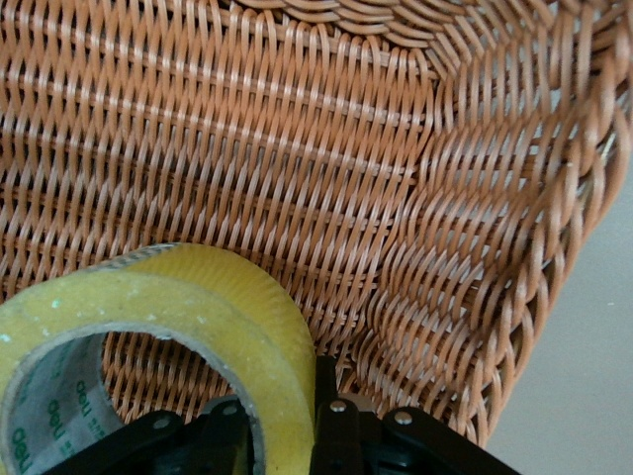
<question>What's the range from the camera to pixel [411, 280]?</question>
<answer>Roughly 154 millimetres</answer>
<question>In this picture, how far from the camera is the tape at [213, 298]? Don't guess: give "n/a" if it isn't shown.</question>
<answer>Roughly 100 millimetres</answer>
